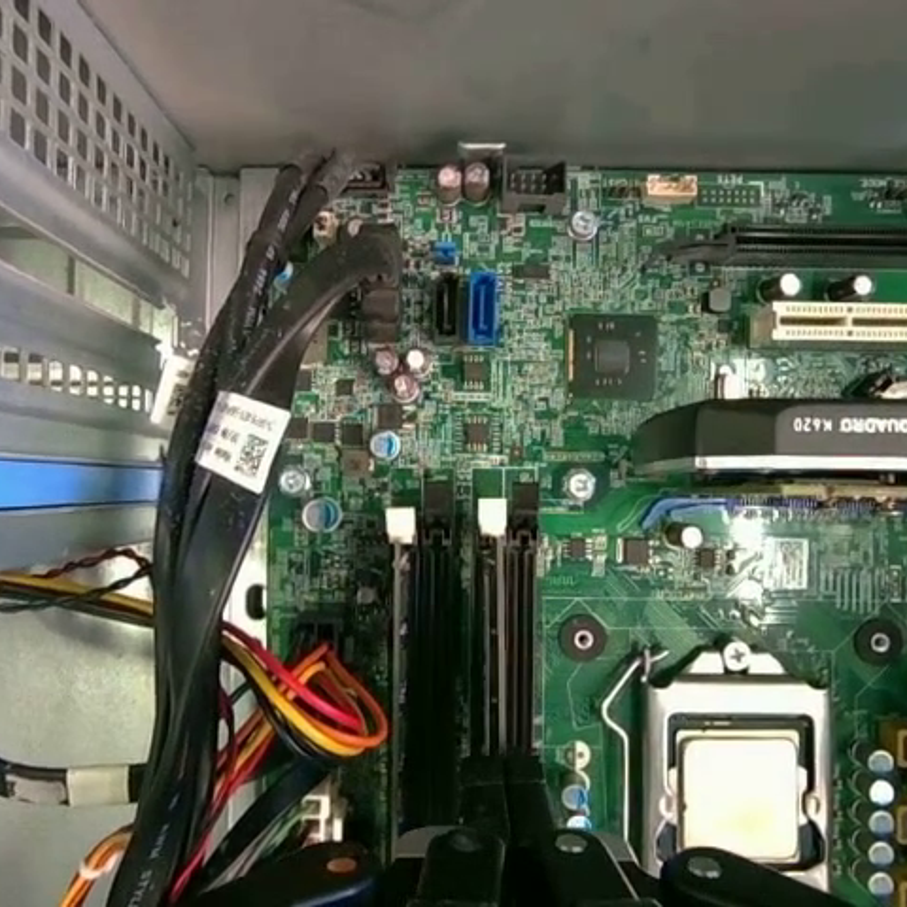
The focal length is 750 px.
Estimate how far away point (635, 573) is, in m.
0.188
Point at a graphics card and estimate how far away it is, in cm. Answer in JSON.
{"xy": [838, 444], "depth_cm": 11.9}
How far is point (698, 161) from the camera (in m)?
0.189
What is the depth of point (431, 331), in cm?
18.8
